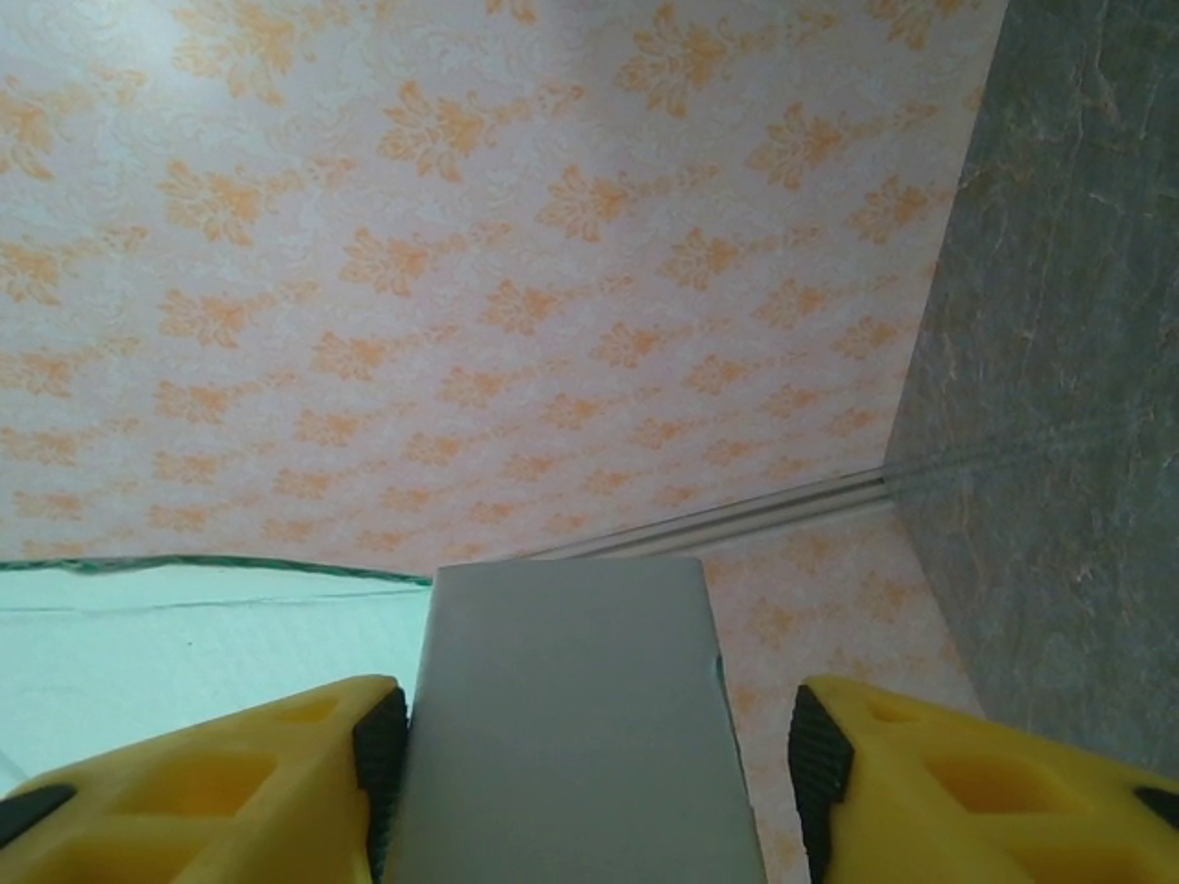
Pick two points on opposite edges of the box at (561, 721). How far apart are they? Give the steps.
Actual span ~ 4.1 cm
Endpoints: (411, 721), (730, 721)
Span in pixels = 730 - 411 = 319 px
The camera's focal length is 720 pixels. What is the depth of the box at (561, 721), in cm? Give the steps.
Depth = focal length * actual span / span in pixels = 720 * 4.1 / 319 = 9.3 cm
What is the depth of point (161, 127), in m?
0.336
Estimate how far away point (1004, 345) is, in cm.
42.8
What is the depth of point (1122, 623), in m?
0.381
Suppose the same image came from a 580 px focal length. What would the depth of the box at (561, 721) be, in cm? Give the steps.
Depth = focal length * actual span / span in pixels = 580 * 4.1 / 319 = 7.5 cm
